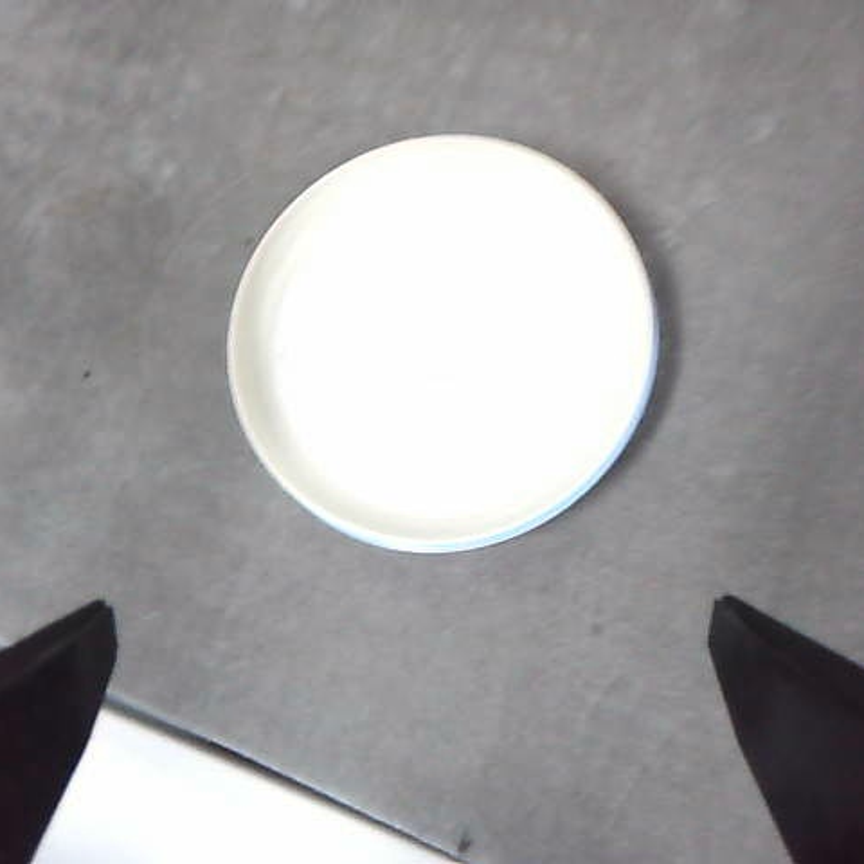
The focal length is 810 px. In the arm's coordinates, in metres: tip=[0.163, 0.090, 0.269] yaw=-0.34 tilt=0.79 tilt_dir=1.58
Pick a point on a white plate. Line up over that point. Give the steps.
White plate: pixel (443, 328)
Spot straight below the gripper: (602, 696)
Gap right in the image ≈ -0.064 m
Gap up in the image ≈ 0.179 m
Image right, in the arm's axes = (cos(yaw), sin(yaw)) = (cos(-0.34), sin(-0.34)) = (0.943, -0.333)
Image up, in the arm's axes = (-sin(yaw), cos(yaw)) = (0.333, 0.943)
Move = gap right × image right + gap up × image up = -0.064 × (0.943, -0.333) + 0.179 × (0.333, 0.943) = (-0.001, 0.190) m
Target = tip + move = (0.163, 0.090) + (-0.001, 0.190) = (0.162, 0.280) m
Length of the move = √((-0.001)² + 0.190²) = 0.190 m
Already lined up (within 0.02 m)? 0.190 ≥ 0.02, so no
